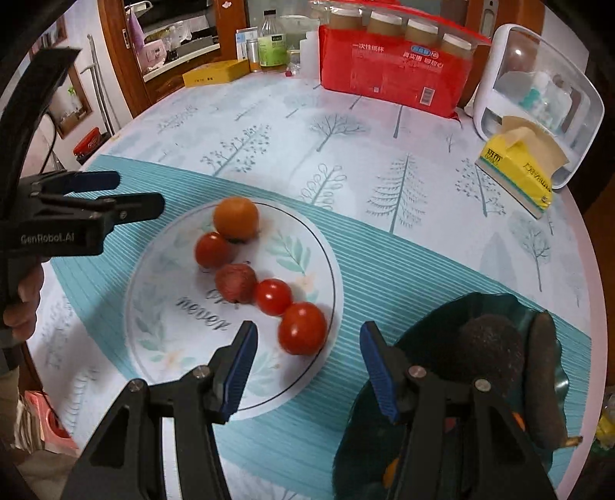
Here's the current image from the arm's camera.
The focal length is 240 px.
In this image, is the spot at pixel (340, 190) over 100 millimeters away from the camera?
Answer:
yes
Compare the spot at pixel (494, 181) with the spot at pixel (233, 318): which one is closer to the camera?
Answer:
spot at pixel (233, 318)
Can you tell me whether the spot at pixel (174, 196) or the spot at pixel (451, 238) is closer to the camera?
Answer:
spot at pixel (451, 238)
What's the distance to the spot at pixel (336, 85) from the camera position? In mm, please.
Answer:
365
